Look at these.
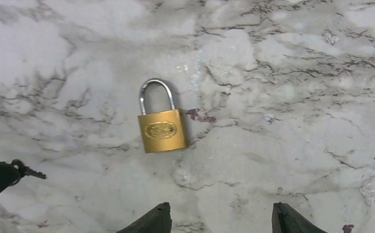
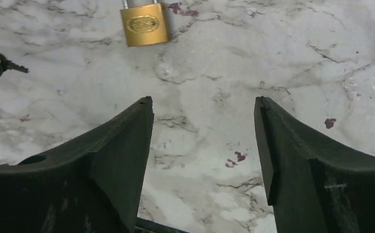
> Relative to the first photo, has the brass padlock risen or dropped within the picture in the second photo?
Risen
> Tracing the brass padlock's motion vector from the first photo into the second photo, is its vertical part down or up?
Up
